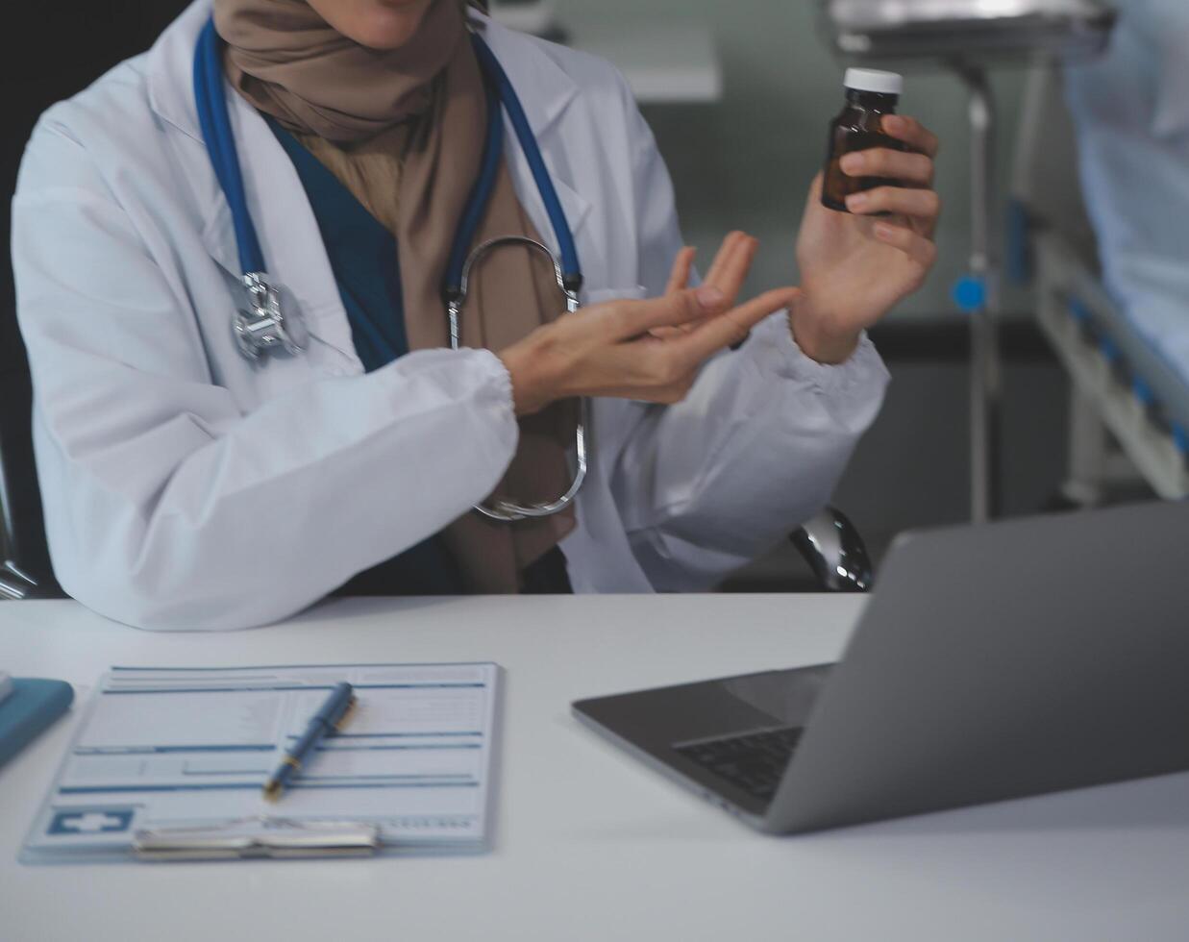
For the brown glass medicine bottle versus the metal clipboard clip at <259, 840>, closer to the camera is the metal clipboard clip.
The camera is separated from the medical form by 117 cm.
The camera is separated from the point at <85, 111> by 151 cm.
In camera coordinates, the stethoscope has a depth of 151 cm.
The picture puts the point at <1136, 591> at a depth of 103 cm.
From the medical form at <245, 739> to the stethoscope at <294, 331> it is 41 cm.
